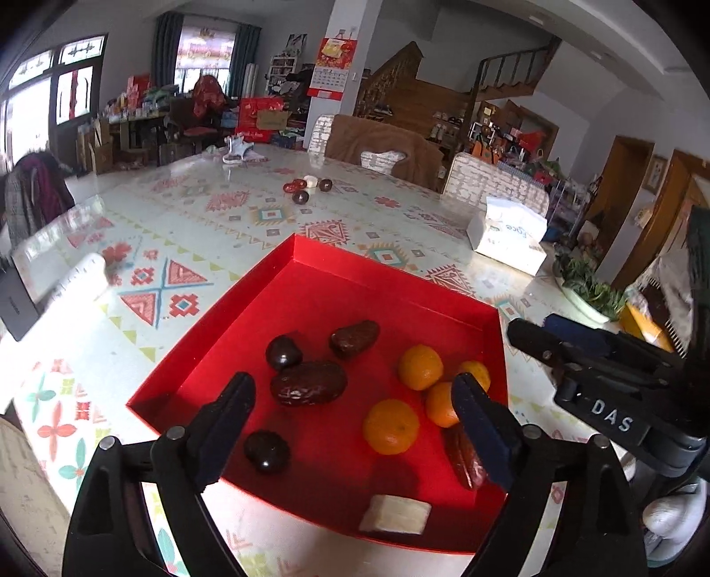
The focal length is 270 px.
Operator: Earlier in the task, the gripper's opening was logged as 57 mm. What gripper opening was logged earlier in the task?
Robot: The gripper opening was logged as 57 mm.
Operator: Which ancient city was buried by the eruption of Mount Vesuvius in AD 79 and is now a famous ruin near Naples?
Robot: Pompeii
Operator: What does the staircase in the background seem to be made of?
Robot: It seems to be made of wood.
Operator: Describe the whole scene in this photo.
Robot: A black gripper is held over a shallow red tray containing small orange fruits, wrinkled brown dates, dark round items and a pale block. The tray sits on a table with a colorful geometric pattern. Behind it is a cluttered room with chairs, a red wall calendar and a staircase.
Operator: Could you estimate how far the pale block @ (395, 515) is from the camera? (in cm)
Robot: 10.9
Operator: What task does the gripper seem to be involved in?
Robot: It seems to be picking up or sorting small food items at a table.
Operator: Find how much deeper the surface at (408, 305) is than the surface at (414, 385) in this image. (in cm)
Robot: 9.1
